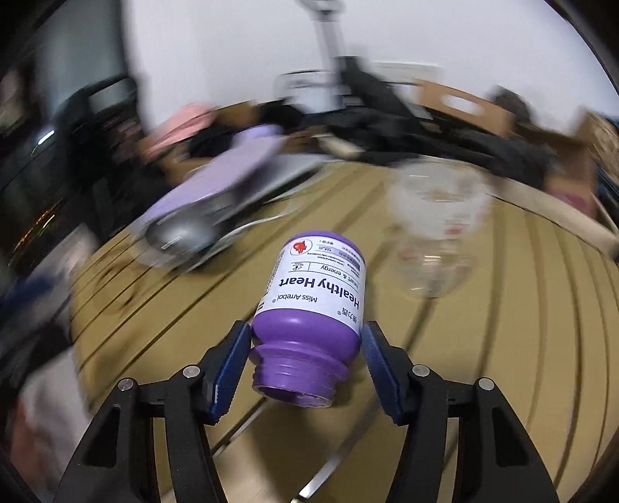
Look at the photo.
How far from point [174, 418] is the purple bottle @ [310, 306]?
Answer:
7.0 cm.
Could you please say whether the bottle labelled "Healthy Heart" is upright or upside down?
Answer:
Upside down
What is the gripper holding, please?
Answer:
A purple bottle
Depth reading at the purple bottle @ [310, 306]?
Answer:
10.2 cm.
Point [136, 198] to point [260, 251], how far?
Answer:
67.8 cm.
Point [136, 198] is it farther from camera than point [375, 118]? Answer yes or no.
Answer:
Yes.
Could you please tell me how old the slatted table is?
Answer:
I can't tell the table's age from this photo.
